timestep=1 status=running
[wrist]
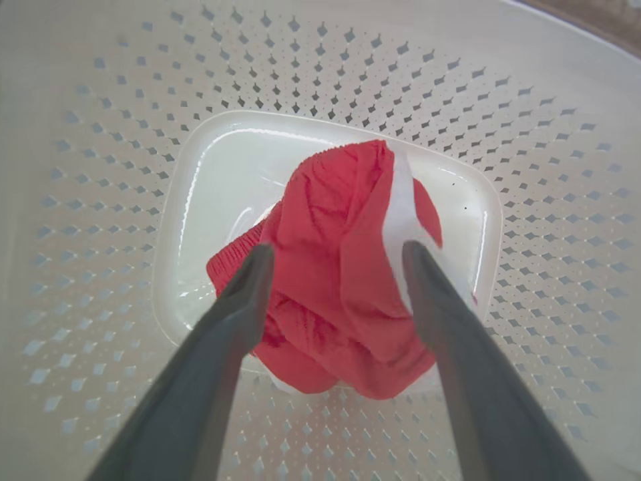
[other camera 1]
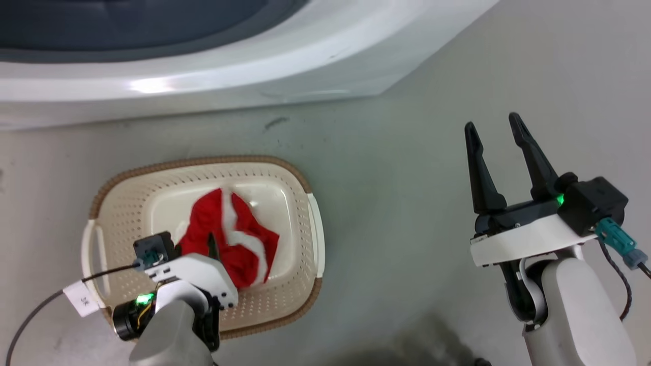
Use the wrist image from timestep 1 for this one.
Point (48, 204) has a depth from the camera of 14.7 centimetres.
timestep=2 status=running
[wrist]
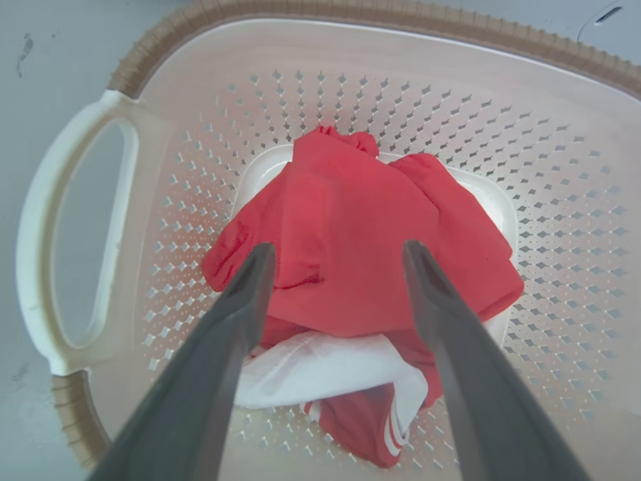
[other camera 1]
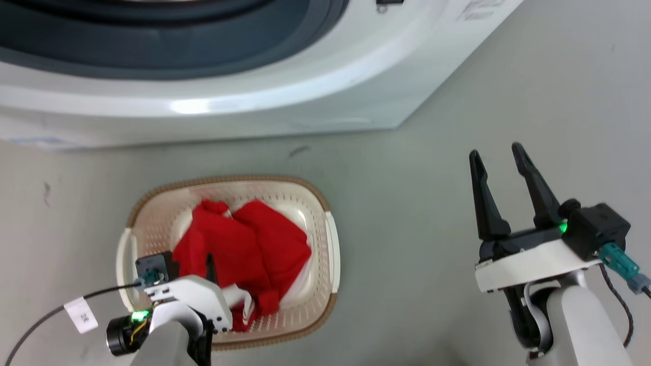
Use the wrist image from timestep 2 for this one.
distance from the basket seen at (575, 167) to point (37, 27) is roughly 47.3 centimetres
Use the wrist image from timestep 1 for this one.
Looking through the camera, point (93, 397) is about 17.4 centimetres away.
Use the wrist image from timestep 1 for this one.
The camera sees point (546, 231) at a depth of 20.9 centimetres.
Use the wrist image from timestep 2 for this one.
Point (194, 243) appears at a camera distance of 22.5 centimetres.
